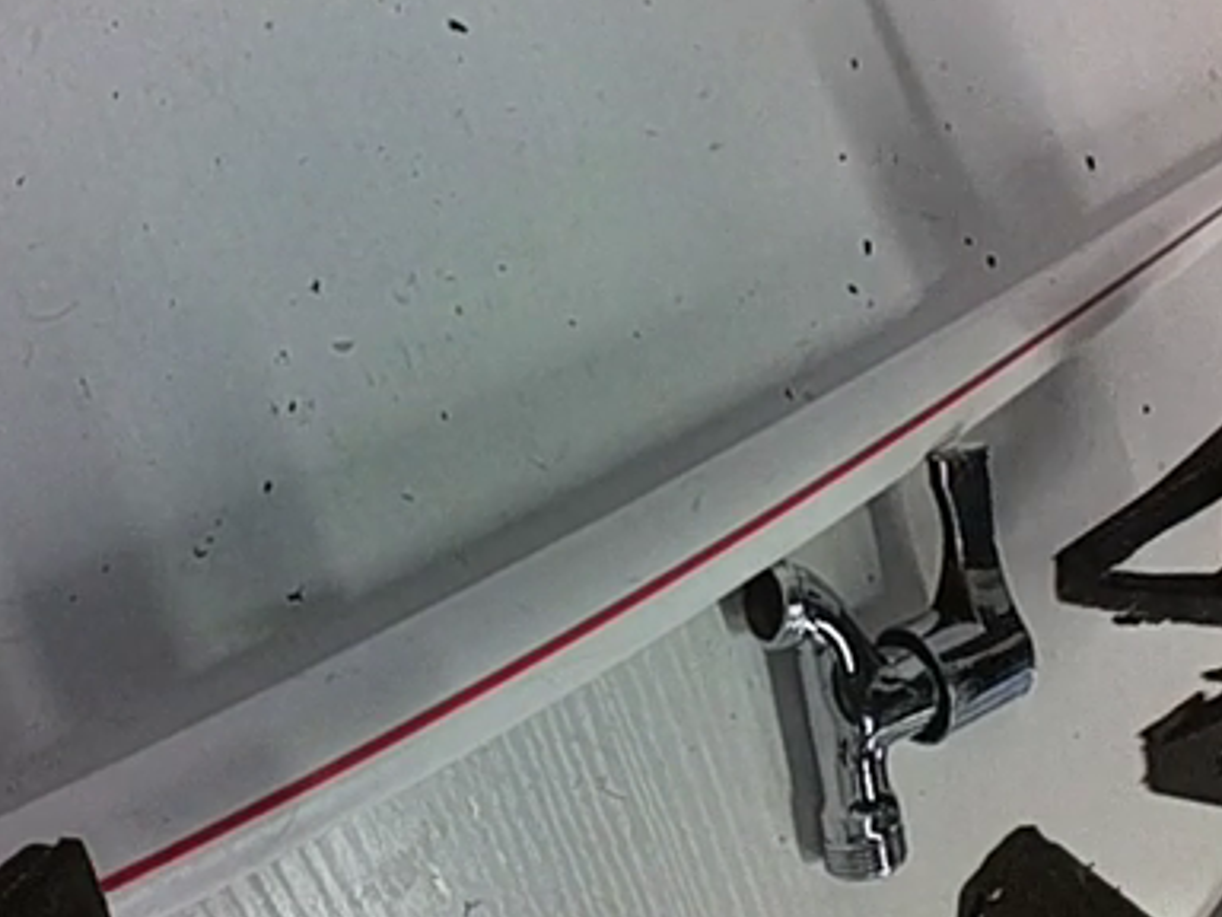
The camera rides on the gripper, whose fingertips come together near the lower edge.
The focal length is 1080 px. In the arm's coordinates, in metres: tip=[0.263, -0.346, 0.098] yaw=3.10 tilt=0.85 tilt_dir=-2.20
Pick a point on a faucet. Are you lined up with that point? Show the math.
Faucet: pixel (914, 682)
Spot straight below the gripper: (307, 798)
Error right in the image ≈ 0.140 m
Error up in the image ≈ 0.011 m
Image right, in the arm's axes = (cos(yaw), sin(yaw)) = (cos(3.10), sin(3.10)) = (-0.999, 0.042)
Image up, in the arm's axes = (-sin(yaw), cos(yaw)) = (-0.042, -0.999)
Move = error right × image right + error up × image up = 0.140 × (-0.999, 0.042) + 0.011 × (-0.042, -0.999) = (-0.140, -0.005) m
New position = tip + move = (0.263, -0.346) + (-0.140, -0.005) = (0.123, -0.351) m
Distance to move = √((-0.140)² + (-0.005)²) = 0.140 m
Lined up (within 0.02 m)? 0.140 ≥ 0.02, so no
